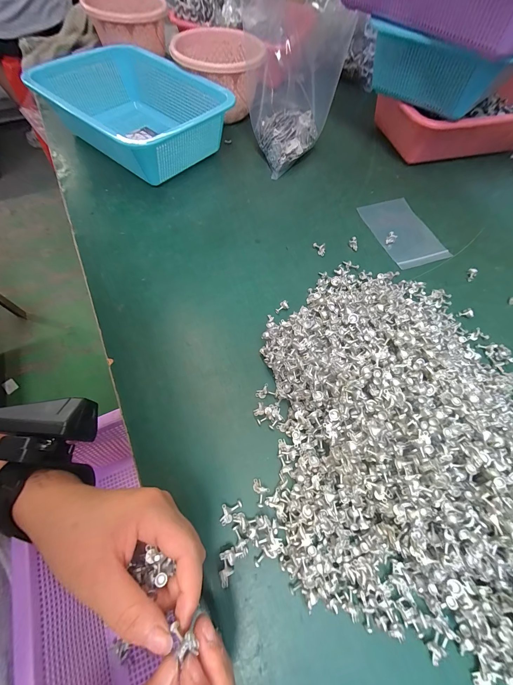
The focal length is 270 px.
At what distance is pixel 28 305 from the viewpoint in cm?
104.4

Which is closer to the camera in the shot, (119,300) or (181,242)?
(119,300)

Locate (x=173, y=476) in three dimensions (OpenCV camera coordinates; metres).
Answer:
(-0.069, 0.111, 0.222)

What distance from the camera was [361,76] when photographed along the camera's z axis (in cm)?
55.6

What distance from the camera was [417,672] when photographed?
179 millimetres

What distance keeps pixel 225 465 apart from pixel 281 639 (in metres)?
0.117

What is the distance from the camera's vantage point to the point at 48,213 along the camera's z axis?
119.7 centimetres

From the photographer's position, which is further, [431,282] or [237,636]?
[431,282]

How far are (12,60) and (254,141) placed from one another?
1029mm

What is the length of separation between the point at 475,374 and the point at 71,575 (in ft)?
1.112

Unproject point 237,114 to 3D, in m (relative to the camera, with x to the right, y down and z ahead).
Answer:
(-0.033, -0.404, 0.478)

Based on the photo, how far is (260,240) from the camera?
0.362 metres

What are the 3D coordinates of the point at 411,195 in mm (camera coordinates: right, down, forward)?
(239, -226, 414)

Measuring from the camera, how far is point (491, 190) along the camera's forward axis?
1.389 feet

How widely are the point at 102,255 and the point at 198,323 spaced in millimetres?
151

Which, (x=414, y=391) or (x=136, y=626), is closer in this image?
(x=136, y=626)

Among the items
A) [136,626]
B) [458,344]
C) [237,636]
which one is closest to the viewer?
[136,626]

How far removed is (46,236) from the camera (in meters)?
1.163

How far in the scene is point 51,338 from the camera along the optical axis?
1011mm

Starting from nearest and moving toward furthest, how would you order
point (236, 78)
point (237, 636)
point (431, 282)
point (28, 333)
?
1. point (237, 636)
2. point (431, 282)
3. point (236, 78)
4. point (28, 333)

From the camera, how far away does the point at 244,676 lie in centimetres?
17.5

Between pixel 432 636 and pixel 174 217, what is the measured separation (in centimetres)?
47.4

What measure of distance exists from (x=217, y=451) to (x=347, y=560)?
126 mm
